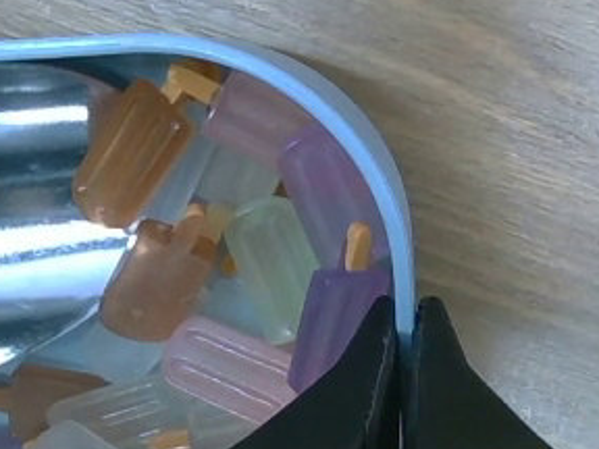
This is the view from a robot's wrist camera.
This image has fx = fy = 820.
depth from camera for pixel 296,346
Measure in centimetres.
Approx. 16.5 centimetres
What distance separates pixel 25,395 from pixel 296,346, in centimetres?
Approx. 5.7 centimetres
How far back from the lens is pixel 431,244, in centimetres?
Approx. 16.5 centimetres
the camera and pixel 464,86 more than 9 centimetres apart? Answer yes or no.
Yes
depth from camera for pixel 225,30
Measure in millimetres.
Approx. 163 millimetres
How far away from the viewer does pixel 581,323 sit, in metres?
Approx. 0.164 metres
